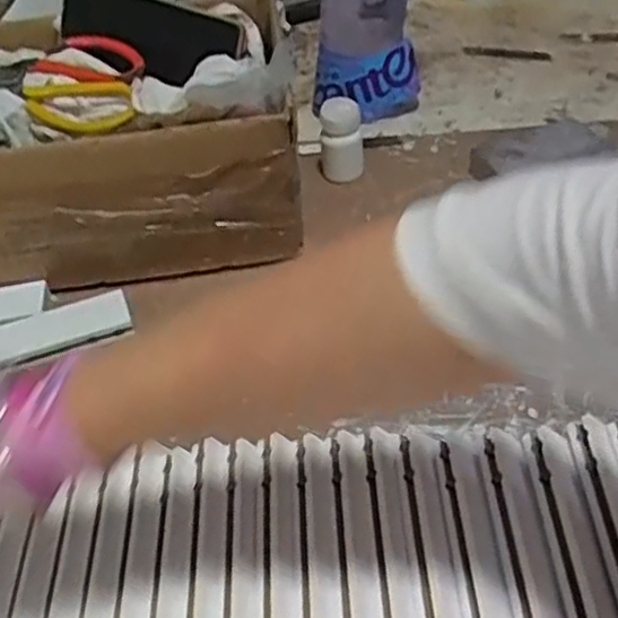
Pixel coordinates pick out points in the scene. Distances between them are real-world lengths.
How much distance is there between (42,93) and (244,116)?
231mm

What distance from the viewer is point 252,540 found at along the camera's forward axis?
0.388m

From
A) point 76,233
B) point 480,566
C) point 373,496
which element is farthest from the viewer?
point 76,233

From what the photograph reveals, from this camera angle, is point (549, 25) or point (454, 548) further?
point (549, 25)

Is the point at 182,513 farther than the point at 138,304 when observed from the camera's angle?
No

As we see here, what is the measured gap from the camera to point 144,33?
0.701 m

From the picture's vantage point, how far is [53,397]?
299 mm

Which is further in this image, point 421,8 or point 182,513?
point 421,8

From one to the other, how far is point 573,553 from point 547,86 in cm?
58.2

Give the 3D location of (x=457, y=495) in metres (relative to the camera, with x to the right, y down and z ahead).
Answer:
(0.081, 0.102, 0.402)

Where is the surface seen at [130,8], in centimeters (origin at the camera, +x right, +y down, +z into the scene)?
(-16.1, -26.9, 70.1)

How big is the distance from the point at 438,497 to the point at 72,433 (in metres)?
0.203

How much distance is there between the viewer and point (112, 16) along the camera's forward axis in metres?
0.705

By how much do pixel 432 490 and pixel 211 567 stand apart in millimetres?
127

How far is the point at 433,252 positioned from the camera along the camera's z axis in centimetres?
26.3

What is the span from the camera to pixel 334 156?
0.699 metres

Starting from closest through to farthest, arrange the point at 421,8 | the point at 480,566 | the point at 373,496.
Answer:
the point at 480,566 → the point at 373,496 → the point at 421,8

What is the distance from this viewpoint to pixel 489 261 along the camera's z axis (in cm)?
25.6

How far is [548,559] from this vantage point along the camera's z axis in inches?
14.54

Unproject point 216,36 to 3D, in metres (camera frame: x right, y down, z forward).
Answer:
(-0.082, -0.239, 0.686)

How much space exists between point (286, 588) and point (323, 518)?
46mm

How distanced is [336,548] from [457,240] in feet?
0.648

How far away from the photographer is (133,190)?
0.566 meters
